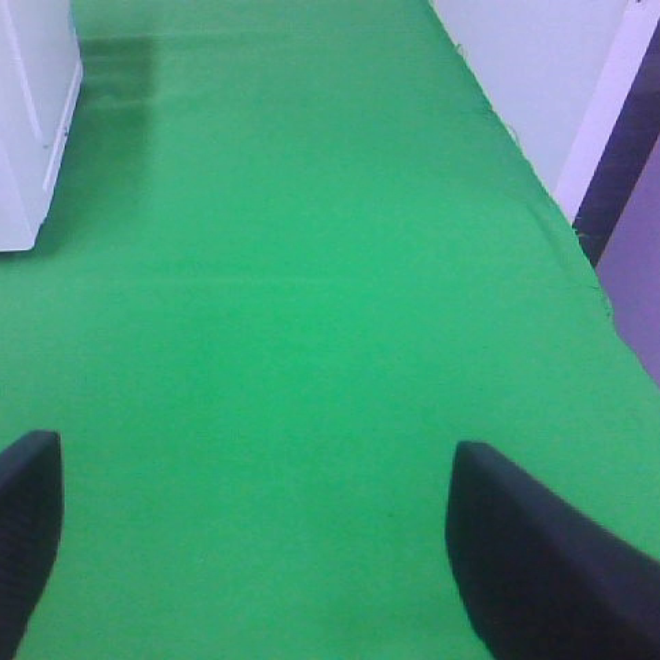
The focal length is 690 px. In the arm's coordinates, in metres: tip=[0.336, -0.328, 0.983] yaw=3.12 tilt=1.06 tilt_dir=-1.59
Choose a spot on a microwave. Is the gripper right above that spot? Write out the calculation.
Microwave: pixel (0, 110)
Spot straight below the gripper: below the image
Offset right in the image ≈ -0.166 m
Offset up in the image ≈ 0.339 m
Image right, in the arm's axes = (cos(yaw), sin(yaw)) = (cos(3.12), sin(3.12)) = (-1.000, 0.022)
Image up, in the arm's axes = (-sin(yaw), cos(yaw)) = (-0.022, -1.000)
Move = offset right × image right + offset up × image up = -0.166 × (-1.000, 0.022) + 0.339 × (-0.022, -1.000) = (0.159, -0.343) m
Goal = tip + move = (0.336, -0.328) + (0.159, -0.343) = (0.495, -0.671) m
Length of the move = √(0.159² + (-0.343)²) = 0.378 m
Lined up (within 0.02 m)? 0.378 ≥ 0.02, so no
